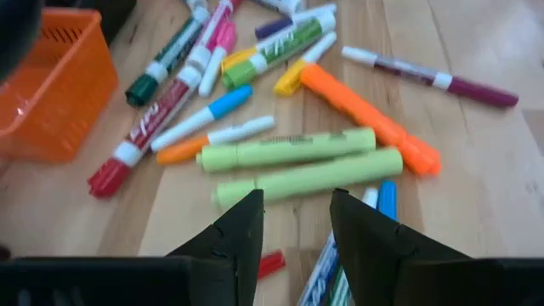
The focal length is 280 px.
Could the gripper sweep through the whole left half of the photo and hit the orange marker at column 420, row 155?
1. yes
2. no
2
If this photo were mirrored left-to-right, would the orange marker at column 420, row 155 appear on the left or right of the pale green marker at column 278, row 150?
1. right
2. left
2
